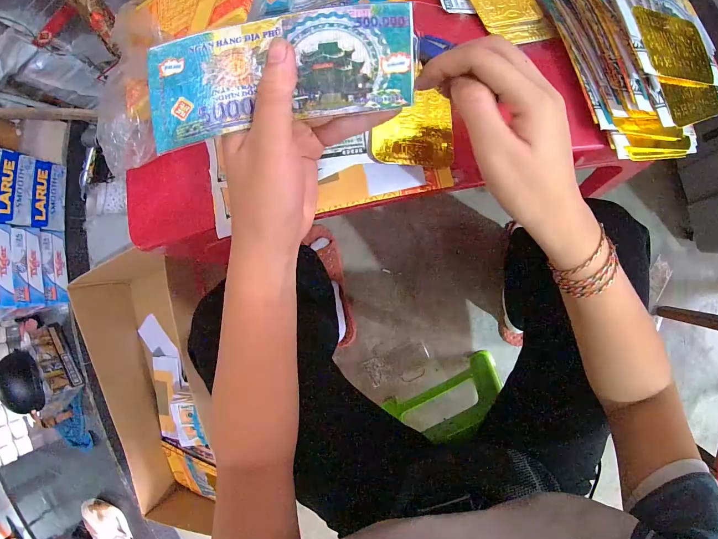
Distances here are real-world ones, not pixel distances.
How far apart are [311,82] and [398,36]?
53 millimetres

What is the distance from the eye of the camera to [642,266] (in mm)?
261

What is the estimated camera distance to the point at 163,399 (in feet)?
2.731

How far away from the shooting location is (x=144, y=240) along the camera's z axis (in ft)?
1.042

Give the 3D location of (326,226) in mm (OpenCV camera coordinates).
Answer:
(-73, -97, 765)

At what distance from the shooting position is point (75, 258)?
844 millimetres

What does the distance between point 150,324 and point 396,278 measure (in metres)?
0.729

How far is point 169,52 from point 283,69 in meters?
0.068

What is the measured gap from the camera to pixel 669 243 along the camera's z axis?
2.049ft

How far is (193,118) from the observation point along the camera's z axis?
15.2cm

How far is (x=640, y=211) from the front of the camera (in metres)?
0.641

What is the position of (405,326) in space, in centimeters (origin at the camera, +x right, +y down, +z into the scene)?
(10.3, 12.6, 75.2)

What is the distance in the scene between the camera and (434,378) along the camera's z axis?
737 mm

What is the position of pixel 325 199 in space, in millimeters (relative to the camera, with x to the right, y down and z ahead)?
(-27, -56, 270)

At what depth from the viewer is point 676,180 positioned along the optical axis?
579mm
